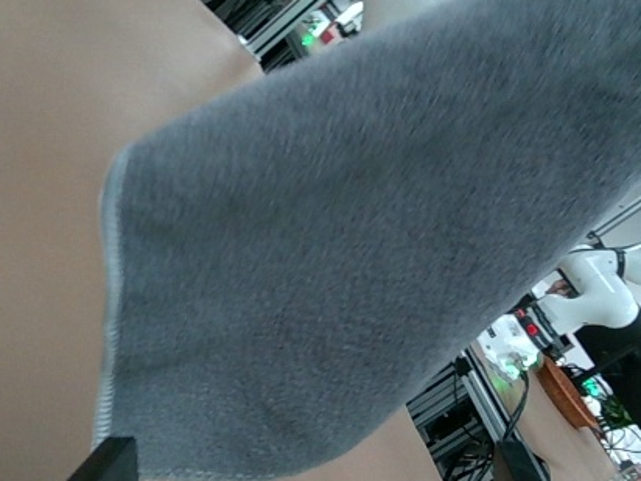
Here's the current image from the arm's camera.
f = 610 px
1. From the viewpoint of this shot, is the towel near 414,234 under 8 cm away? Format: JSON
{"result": false}
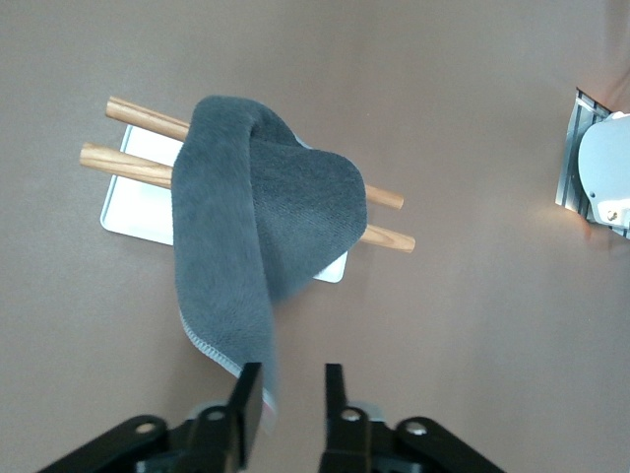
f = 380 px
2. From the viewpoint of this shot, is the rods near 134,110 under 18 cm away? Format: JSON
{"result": false}
